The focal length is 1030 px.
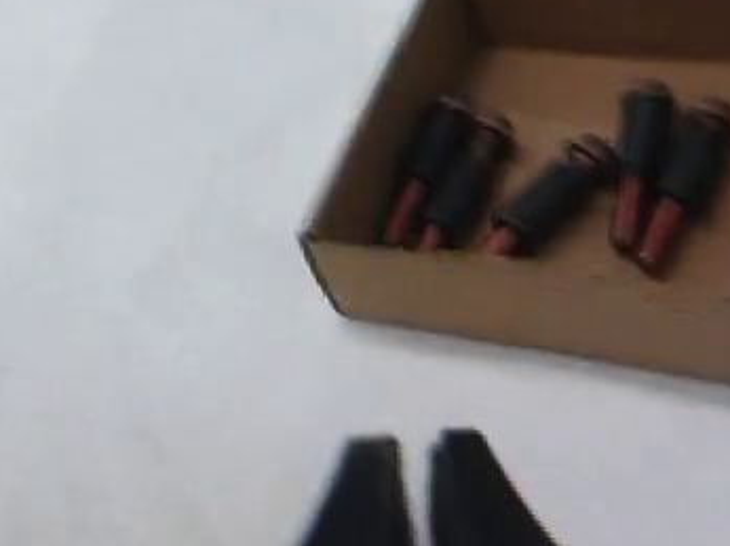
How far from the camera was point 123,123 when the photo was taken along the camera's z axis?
50.8cm

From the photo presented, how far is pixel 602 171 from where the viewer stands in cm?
40.4

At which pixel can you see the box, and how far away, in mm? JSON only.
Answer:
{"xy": [530, 302], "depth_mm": 355}

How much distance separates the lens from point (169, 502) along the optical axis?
36.6cm

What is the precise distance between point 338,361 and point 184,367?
0.062m

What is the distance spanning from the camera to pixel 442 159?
0.424 metres

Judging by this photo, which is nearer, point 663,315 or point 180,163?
point 663,315

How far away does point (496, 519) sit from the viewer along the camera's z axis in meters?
0.101

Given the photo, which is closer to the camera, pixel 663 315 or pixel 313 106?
pixel 663 315

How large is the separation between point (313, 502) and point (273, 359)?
0.065m

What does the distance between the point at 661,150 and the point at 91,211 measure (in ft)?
0.823

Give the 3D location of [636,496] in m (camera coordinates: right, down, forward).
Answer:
(0.085, 0.070, 0.326)

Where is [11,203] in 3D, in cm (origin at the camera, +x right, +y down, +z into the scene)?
(-16.4, -3.3, 48.9)

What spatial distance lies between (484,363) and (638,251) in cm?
7.2

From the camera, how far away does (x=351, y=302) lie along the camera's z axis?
1.274ft

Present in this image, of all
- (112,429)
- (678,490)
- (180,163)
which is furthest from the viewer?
(180,163)

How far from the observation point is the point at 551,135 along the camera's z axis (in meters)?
0.435

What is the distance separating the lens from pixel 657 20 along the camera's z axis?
43.3 cm
